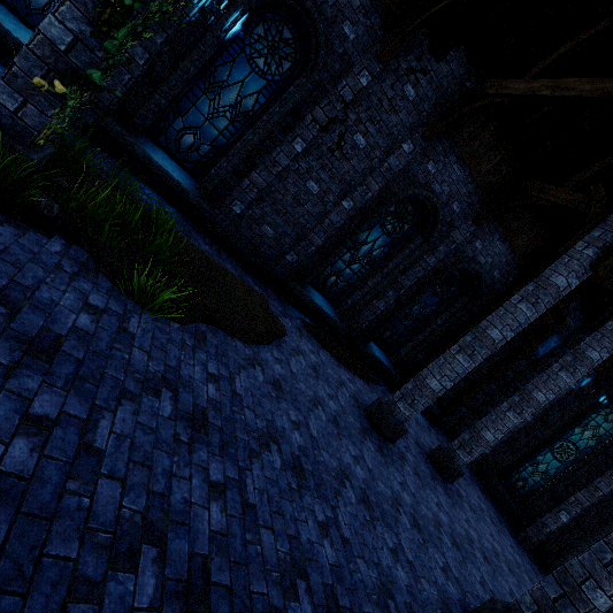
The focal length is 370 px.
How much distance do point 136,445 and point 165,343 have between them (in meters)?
1.50

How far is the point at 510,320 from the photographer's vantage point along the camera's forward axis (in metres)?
7.29

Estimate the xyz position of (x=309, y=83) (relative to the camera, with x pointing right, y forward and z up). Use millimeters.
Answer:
(95, 7396, 4493)

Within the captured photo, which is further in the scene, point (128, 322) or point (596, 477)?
point (596, 477)

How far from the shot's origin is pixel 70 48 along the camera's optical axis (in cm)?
369

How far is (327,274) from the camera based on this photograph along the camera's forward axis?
10.5 meters

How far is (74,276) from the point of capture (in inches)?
155

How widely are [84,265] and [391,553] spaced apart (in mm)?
5165

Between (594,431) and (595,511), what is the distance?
256 centimetres

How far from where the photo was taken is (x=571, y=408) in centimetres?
1262

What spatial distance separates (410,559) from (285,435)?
2.50m

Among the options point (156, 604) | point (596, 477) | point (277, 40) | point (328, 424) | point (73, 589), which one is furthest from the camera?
point (596, 477)

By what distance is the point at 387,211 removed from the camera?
9.91 metres

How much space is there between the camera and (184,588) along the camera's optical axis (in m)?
2.47

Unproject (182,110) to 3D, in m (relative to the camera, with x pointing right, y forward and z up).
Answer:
(-2.53, 7.76, 4.04)

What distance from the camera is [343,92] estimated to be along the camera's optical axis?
25.6ft

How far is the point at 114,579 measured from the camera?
87.1 inches

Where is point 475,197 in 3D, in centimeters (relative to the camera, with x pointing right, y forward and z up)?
(469, 986, 302)

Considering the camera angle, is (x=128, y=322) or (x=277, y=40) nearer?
(x=128, y=322)

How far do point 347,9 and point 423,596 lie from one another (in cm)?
987

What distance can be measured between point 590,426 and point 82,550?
15168 mm

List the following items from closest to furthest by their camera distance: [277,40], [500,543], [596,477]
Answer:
[277,40], [500,543], [596,477]
